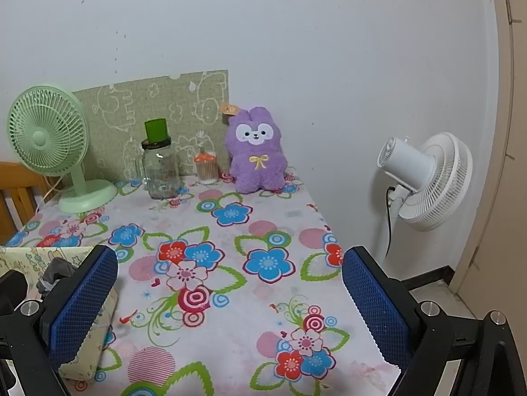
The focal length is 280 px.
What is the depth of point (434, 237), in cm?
94.5
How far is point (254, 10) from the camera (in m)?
0.642
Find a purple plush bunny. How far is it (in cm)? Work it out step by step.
Position in the image: (252, 139)
Edge pixels: (229, 154), (280, 146)
Apparent size = √((280 - 229)² + (154 - 146)²) = 52 px
Actual size ≈ 12.4 cm
Depth = focal length × actual size / apparent size = 280 × 12.4 / 52 = 66.8 cm
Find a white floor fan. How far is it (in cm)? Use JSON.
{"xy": [431, 176], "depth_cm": 59.6}
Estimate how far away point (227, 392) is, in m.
0.223
